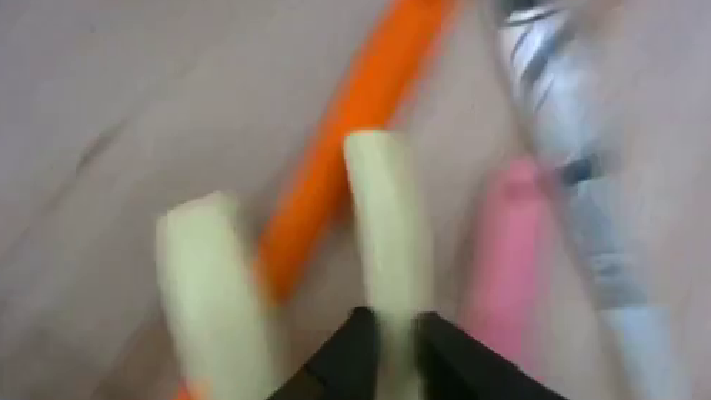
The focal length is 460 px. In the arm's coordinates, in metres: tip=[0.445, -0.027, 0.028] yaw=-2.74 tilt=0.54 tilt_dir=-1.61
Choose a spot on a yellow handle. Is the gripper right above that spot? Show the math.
Yellow handle: at (386, 296)
Going straight down, the gripper lands at: (396, 329)
Offset right in the image ~ -0.002 m
Offset up in the image ~ 0.007 m
Image right, in the arm's axes = (cos(yaw), sin(yaw)) = (cos(-2.74), sin(-2.74)) = (-0.920, -0.391)
Image up, in the arm's axes = (-sin(yaw), cos(yaw)) = (0.391, -0.920)
Move = offset right * image right + offset up * image up = -0.002 * (-0.920, -0.391) + 0.007 * (0.391, -0.920) = (0.005, -0.006) m
Target = tip + move = (0.445, -0.027) + (0.005, -0.006) = (0.450, -0.033) m
Length of the move = sqrt(0.005**2 + (-0.006)**2) = 0.008 m
Lined up (within 0.02 m)? 0.008 < 0.02, so yes
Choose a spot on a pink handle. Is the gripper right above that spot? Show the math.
Pink handle: at (514, 259)
Going straight down, the gripper lands at: (396, 329)
Offset right in the image ~ 0.035 m
Offset up in the image ~ 0.018 m
Image right, in the arm's axes = (cos(yaw), sin(yaw)) = (cos(-2.74), sin(-2.74)) = (-0.920, -0.391)
Image up, in the arm's axes = (-sin(yaw), cos(yaw)) = (0.391, -0.920)
Move = offset right * image right + offset up * image up = 0.035 * (-0.920, -0.391) + 0.018 * (0.391, -0.920) = (-0.025, -0.030) m
Target = tip + move = (0.445, -0.027) + (-0.025, -0.030) = (0.420, -0.057) m
Length of the move = sqrt((-0.025)**2 + (-0.030)**2) = 0.039 m
Lined up (within 0.02 m)? 0.039 >= 0.02, so no
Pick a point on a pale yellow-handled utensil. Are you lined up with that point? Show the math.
Pale yellow-handled utensil: at (383, 215)
Going straight down, the gripper lands at: (396, 329)
Offset right in the image ~ -0.003 m
Offset up in the image ~ 0.027 m
Image right, in the arm's axes = (cos(yaw), sin(yaw)) = (cos(-2.74), sin(-2.74)) = (-0.920, -0.391)
Image up, in the arm's axes = (-sin(yaw), cos(yaw)) = (0.391, -0.920)
Move = offset right * image right + offset up * image up = -0.003 * (-0.920, -0.391) + 0.027 * (0.391, -0.920) = (0.013, -0.024) m
Target = tip + move = (0.445, -0.027) + (0.013, -0.024) = (0.458, -0.051) m
Length of the move = sqrt(0.013**2 + (-0.024)**2) = 0.027 m
Lined up (within 0.02 m)? 0.027 >= 0.02, so no
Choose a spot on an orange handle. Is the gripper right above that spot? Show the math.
Orange handle: at (370, 87)
Going straight down, the gripper lands at: (396, 329)
Offset right in the image ~ -0.005 m
Offset up in the image ~ 0.061 m
Image right, in the arm's axes = (cos(yaw), sin(yaw)) = (cos(-2.74), sin(-2.74)) = (-0.920, -0.391)
Image up, in the arm's axes = (-sin(yaw), cos(yaw)) = (0.391, -0.920)
Move = offset right * image right + offset up * image up = -0.005 * (-0.920, -0.391) + 0.061 * (0.391, -0.920) = (0.028, -0.054) m
Target = tip + move = (0.445, -0.027) + (0.028, -0.054) = (0.473, -0.081) m
Length of the move = sqrt(0.028**2 + (-0.054)**2) = 0.061 m
Lined up (within 0.02 m)? 0.061 >= 0.02, so no
